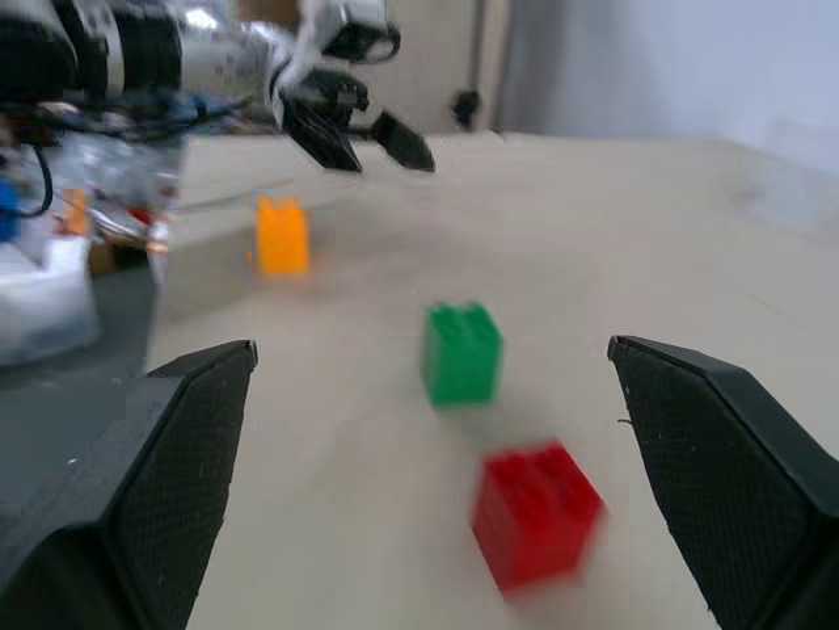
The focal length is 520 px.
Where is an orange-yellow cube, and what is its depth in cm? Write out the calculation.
Position in the image: (282, 236)
Endpoints: (254, 234), (308, 234)
Apparent size = 308 - 254 = 54 px
Real size ≈ 3.5 cm
Depth = focal length × real size / apparent size = 520 × 3.5 / 54 = 33.7 cm
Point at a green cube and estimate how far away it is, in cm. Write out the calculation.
Position in the image: (462, 352)
Endpoints: (463, 306), (463, 404)
Apparent size = 404 - 306 = 98 px
Real size ≈ 4.8 cm
Depth = focal length × real size / apparent size = 520 × 4.8 / 98 = 25.5 cm
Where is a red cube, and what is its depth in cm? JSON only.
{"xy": [535, 515], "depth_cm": 15.9}
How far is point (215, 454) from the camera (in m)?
0.080
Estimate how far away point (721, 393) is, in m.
0.071
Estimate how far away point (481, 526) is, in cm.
18.4
